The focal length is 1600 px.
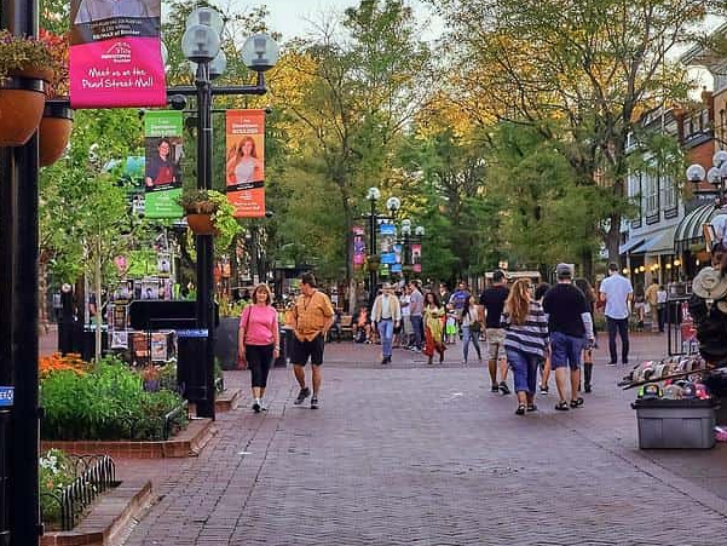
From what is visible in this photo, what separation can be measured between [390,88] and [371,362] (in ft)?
78.0

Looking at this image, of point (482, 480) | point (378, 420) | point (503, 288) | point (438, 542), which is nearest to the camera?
point (438, 542)

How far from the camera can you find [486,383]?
2735 cm

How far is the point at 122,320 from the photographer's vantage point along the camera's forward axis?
48.4 meters

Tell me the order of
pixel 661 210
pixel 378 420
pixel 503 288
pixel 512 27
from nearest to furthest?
pixel 378 420 < pixel 503 288 < pixel 512 27 < pixel 661 210

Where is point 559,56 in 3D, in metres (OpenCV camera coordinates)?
(6.29, -6.95, 51.02)

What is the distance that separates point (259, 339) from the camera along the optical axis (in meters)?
21.0

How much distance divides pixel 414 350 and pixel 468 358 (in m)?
4.09

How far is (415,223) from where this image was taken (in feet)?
240

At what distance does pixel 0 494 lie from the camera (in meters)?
7.61

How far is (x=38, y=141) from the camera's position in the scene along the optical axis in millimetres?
8256

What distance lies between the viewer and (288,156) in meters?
59.3

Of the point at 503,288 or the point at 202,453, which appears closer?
the point at 202,453

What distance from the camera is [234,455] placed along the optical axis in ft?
51.2

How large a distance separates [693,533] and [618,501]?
5.35ft

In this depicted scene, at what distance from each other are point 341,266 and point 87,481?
5084cm

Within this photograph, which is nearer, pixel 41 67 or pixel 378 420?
pixel 41 67

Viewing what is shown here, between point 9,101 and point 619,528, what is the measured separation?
17.3ft

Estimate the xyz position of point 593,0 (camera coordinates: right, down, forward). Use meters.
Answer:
(7.19, -8.51, 49.65)

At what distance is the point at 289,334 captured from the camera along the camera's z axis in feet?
74.4

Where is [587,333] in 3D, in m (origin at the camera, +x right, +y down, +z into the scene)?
(3.11, 0.84, 22.20)

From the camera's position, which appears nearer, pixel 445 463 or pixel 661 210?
pixel 445 463

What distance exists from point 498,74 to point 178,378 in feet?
112
